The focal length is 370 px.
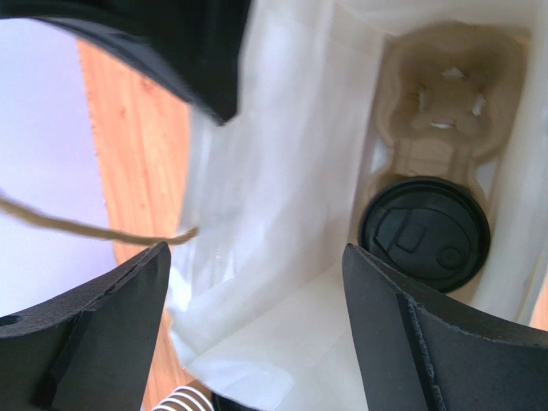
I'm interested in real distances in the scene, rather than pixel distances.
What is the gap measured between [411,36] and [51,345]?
0.336 m

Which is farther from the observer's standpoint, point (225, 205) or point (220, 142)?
point (225, 205)

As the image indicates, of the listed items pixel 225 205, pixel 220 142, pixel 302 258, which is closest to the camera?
pixel 220 142

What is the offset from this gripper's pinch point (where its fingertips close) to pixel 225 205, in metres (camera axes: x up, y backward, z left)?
(0.020, -0.051, 0.019)

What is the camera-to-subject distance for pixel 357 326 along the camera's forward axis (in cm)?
12.9

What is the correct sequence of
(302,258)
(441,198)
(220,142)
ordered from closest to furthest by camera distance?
1. (220,142)
2. (441,198)
3. (302,258)

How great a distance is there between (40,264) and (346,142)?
48.0cm

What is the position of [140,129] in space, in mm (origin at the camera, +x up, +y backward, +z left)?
(116, -557, 205)

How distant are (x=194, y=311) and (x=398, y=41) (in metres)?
0.275

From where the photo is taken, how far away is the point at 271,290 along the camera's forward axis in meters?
0.263

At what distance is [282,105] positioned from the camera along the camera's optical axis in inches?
8.70

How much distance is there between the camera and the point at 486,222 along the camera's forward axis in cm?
25.9

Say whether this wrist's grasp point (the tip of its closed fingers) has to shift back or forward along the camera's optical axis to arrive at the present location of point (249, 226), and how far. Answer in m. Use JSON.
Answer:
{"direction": "forward", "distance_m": 0.078}

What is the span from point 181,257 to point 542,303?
33.0cm

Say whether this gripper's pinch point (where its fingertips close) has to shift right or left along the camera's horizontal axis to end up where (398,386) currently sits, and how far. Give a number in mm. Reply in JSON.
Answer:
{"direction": "right", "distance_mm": 38}

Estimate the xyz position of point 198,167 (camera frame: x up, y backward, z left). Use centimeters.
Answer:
(1.8, -17.3, 3.6)

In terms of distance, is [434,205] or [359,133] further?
[359,133]

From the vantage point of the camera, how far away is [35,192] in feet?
1.737

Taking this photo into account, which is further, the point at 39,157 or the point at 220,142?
the point at 39,157

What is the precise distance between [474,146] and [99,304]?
317 millimetres

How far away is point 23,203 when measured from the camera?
51.4cm

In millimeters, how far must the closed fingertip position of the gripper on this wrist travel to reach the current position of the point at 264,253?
101

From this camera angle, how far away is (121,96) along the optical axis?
1.856 feet

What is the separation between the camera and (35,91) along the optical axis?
53.9 cm

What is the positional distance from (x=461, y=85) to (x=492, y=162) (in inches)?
3.06

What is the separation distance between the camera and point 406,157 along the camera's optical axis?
0.335 meters

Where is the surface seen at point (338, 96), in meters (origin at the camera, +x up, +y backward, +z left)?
(0.082, -0.280, -0.047)
